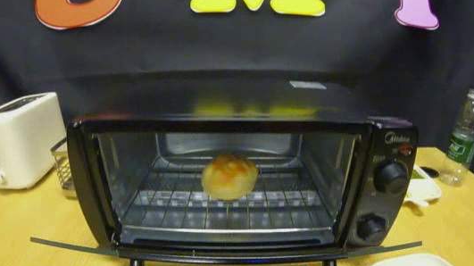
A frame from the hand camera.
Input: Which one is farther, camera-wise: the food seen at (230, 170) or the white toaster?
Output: the white toaster
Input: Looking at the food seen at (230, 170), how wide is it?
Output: 2.5 in
